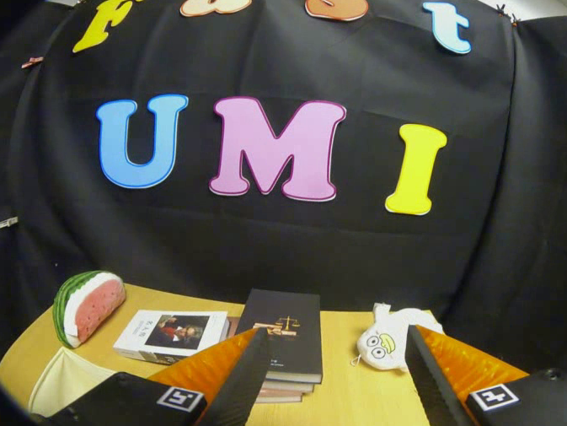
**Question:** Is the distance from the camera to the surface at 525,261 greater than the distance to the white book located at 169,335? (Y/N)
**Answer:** Y

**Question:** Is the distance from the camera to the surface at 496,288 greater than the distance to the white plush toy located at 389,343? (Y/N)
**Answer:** Y

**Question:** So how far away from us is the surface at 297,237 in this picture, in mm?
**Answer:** 794 millimetres

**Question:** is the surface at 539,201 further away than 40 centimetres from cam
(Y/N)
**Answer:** Y

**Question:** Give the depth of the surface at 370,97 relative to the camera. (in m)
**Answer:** 0.682 metres

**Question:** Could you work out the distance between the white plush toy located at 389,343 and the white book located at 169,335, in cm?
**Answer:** 47.1 centimetres

